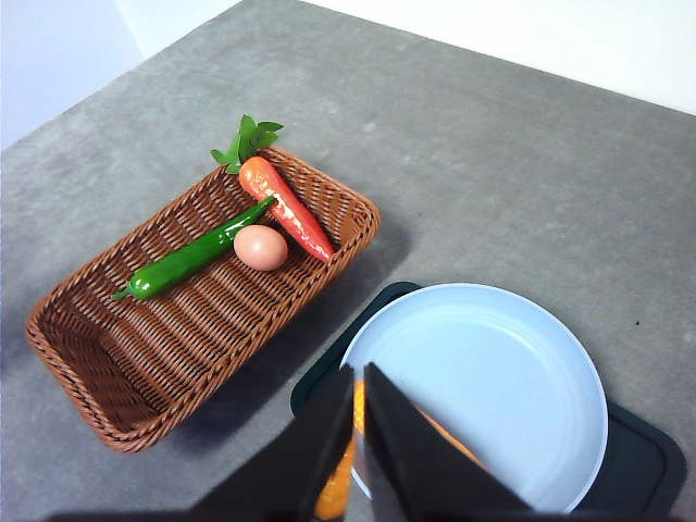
sensor-to-point at (349, 452) distance (cm):
10.3
the point at (281, 320) camera depth (cm):
39.7
the point at (426, 212) z distance from camera (cm):
53.2
farther from camera (the point at (616, 290) vs the point at (534, 70)):
point at (534, 70)
distance from camera to the point at (338, 188) (cm):
47.8
the point at (265, 171) observed depth (cm):
50.1
